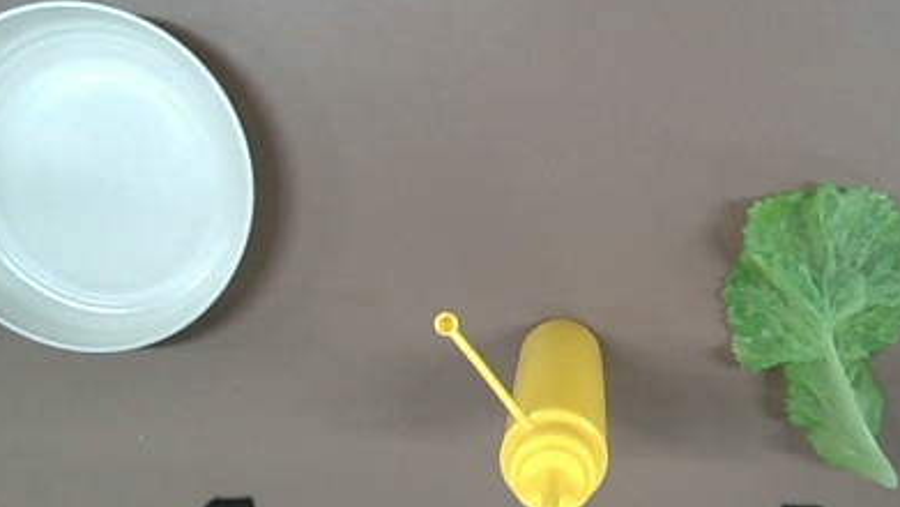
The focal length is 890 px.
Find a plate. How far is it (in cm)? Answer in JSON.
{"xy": [79, 155], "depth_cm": 51.6}
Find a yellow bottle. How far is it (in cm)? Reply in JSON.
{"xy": [555, 448], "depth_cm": 38.2}
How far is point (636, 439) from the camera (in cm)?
53.8
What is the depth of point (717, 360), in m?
0.53
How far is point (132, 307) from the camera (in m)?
0.52
